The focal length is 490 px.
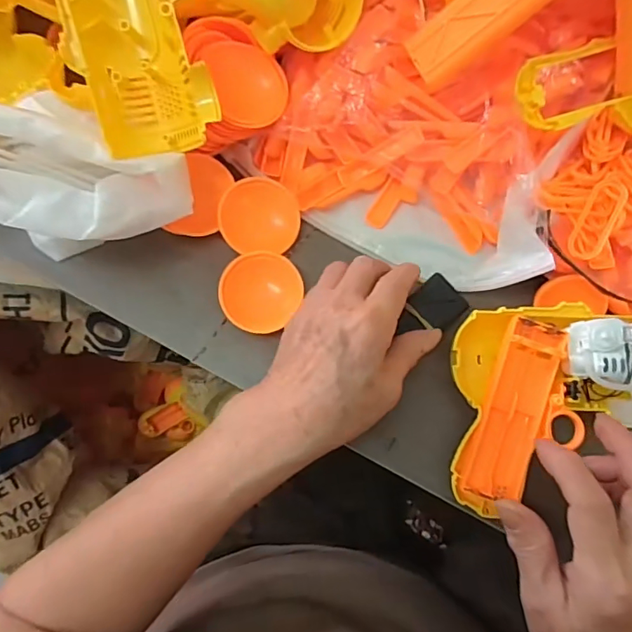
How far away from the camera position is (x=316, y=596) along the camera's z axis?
326 mm

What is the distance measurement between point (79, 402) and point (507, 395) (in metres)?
0.734

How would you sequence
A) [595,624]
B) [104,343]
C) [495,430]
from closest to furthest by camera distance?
[595,624] < [495,430] < [104,343]

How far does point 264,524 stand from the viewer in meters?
0.408

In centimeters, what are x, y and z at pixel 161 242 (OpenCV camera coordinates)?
(-11.1, -5.2, 35.1)

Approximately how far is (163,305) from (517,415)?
0.794 feet

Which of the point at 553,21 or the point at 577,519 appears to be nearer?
the point at 577,519

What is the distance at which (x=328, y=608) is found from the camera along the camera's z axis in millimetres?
317

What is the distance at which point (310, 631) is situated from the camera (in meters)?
0.293

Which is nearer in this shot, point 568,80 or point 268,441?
point 268,441

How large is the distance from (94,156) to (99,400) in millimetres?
645

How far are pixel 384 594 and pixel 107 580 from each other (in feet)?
0.613

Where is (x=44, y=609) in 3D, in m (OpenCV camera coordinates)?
(-0.137, 0.149, 0.247)

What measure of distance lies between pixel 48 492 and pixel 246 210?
0.430 meters

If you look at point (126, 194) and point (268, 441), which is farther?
point (126, 194)

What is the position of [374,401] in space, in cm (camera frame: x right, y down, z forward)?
(3.1, 4.5, 25.3)

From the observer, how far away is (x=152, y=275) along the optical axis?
34.7 centimetres

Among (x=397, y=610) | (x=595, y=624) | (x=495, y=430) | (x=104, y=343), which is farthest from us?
(x=104, y=343)

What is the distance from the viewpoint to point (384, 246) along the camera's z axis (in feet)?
1.125

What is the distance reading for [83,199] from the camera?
29.9 cm

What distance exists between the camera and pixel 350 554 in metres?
0.369

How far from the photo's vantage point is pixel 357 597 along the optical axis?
1.080 feet

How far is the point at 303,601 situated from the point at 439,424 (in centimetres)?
15.0
